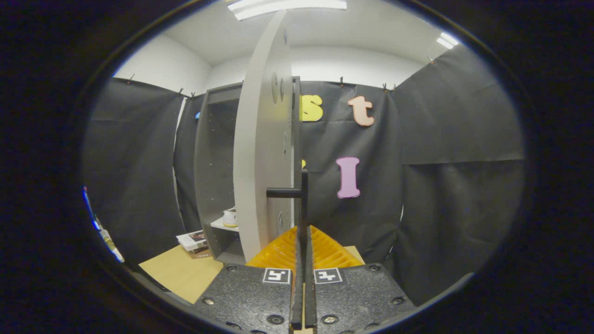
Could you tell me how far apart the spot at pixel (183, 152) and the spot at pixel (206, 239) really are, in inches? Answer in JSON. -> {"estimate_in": 35.2}
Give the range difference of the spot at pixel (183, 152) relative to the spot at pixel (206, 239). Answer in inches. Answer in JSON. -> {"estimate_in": 18.7}
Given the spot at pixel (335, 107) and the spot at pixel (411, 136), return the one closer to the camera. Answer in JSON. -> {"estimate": "spot at pixel (411, 136)"}
